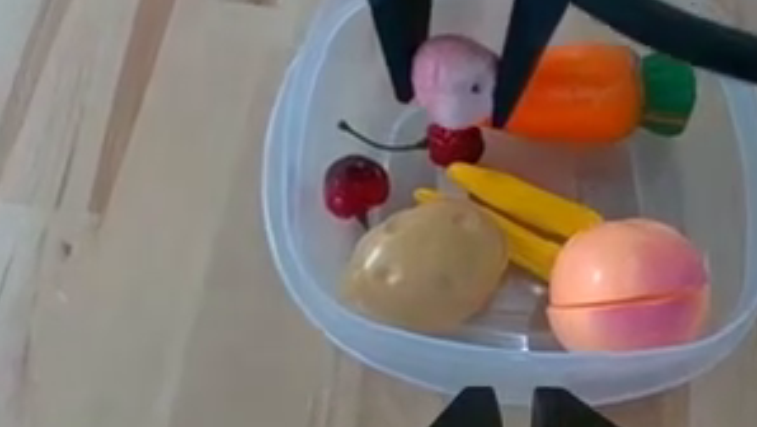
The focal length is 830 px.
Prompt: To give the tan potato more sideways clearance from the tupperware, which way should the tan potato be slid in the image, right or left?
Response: Left.

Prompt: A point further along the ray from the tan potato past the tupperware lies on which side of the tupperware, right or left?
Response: Right.

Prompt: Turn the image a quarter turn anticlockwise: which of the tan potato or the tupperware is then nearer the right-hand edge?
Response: The tan potato.

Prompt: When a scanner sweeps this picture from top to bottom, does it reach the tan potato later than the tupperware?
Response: Yes.

